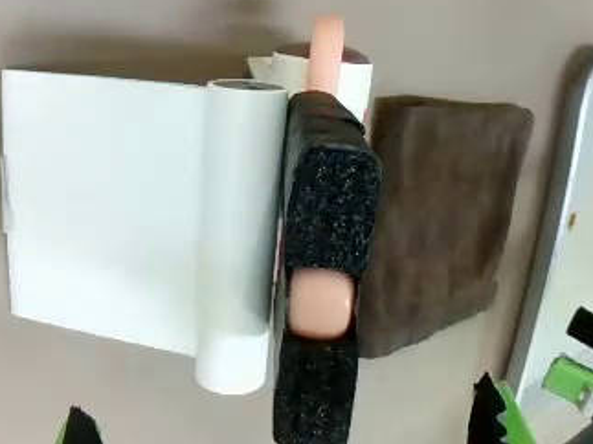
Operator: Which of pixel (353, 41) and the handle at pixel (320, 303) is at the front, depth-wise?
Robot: handle at pixel (320, 303)
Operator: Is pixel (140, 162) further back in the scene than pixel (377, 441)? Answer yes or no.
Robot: No.
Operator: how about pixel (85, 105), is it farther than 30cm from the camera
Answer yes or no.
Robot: No.
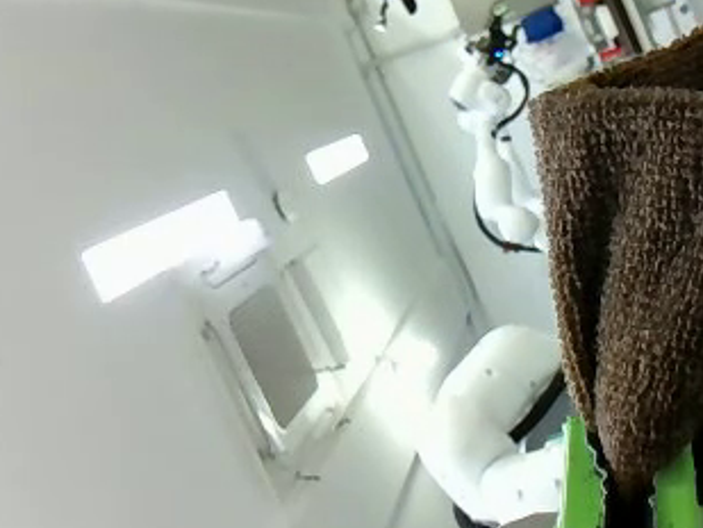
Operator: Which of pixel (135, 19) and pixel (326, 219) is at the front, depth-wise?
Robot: pixel (135, 19)
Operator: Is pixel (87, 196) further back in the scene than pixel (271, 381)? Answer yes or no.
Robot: No.
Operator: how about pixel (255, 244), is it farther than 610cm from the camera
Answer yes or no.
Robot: No.
